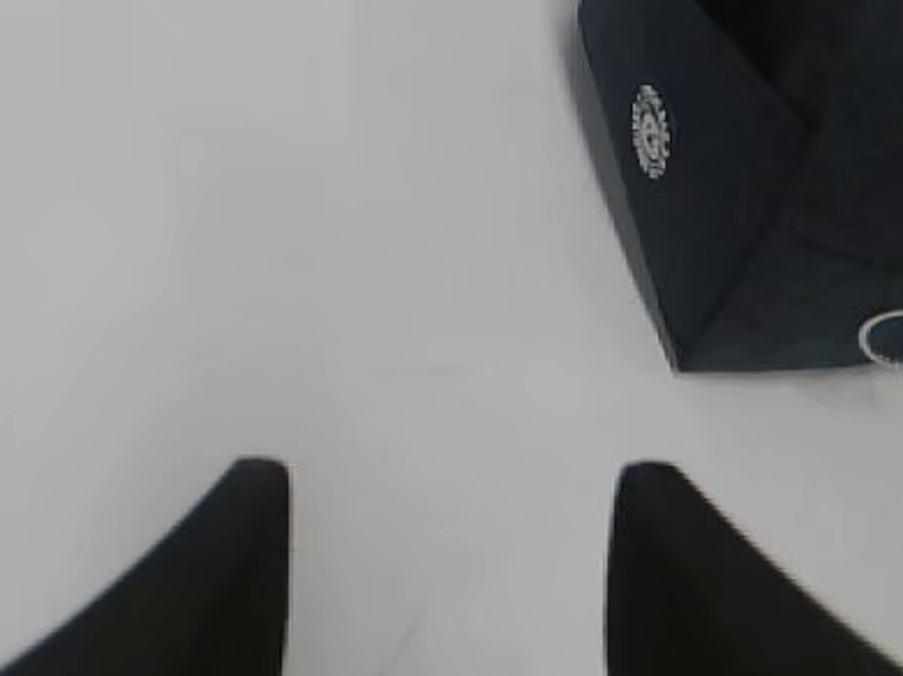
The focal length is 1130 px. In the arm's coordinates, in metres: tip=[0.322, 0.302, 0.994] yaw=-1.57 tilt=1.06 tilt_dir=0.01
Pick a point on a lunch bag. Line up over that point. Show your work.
Lunch bag: at (844, 1)
Where the gripper would land: below the picture
Gap right in the picture ≈ 0.106 m
Gap up in the picture ≈ 0.190 m
Picture right, in the arm's axes = (cos(yaw), sin(yaw)) = (cos(-1.57), sin(-1.57)) = (0.001, -1.000)
Picture up, in the arm's axes = (-sin(yaw), cos(yaw)) = (1.000, 0.001)
Move = gap right × picture right + gap up × picture up = 0.106 × (0.001, -1.000) + 0.190 × (1.000, 0.001) = (0.190, -0.106) m
Goal = tip + move = (0.322, 0.302) + (0.190, -0.106) = (0.512, 0.196) m
Distance to move = √(0.190² + (-0.106)²) = 0.218 m
Lined up already (within 0.02 m)? 0.218 ≥ 0.02, so no
